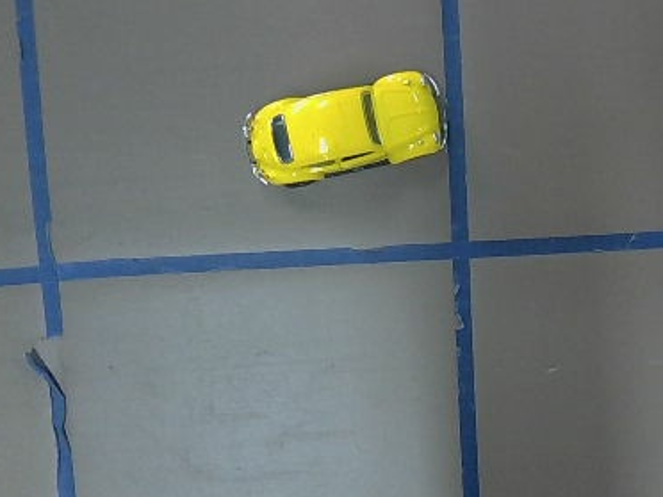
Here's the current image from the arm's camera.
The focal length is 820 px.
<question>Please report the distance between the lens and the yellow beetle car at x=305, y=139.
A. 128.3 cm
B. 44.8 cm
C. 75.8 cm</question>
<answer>B</answer>
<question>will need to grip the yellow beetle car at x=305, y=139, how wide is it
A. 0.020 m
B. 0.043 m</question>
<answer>B</answer>
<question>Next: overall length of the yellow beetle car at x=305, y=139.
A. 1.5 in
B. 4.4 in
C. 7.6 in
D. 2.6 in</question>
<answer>B</answer>
